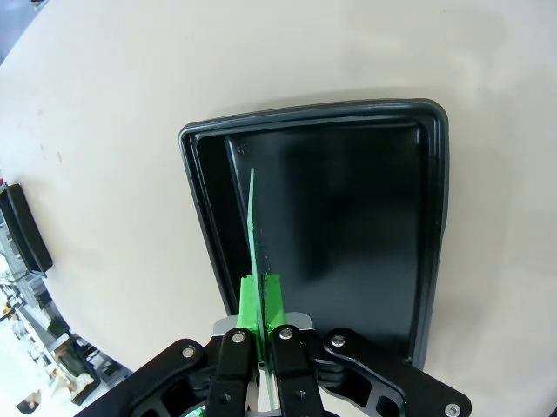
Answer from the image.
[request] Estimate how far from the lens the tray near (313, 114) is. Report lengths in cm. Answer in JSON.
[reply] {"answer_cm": 13.4}
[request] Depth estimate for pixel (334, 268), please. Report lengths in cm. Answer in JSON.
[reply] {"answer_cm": 19.6}
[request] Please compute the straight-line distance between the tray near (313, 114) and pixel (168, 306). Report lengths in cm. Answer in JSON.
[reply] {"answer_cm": 26.6}
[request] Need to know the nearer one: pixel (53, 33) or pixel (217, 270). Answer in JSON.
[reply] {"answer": "pixel (217, 270)"}
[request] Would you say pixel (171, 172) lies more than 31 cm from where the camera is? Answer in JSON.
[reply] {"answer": false}
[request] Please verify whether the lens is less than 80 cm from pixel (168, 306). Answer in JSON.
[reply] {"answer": true}
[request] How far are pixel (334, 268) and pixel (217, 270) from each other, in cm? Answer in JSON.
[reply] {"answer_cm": 7.5}
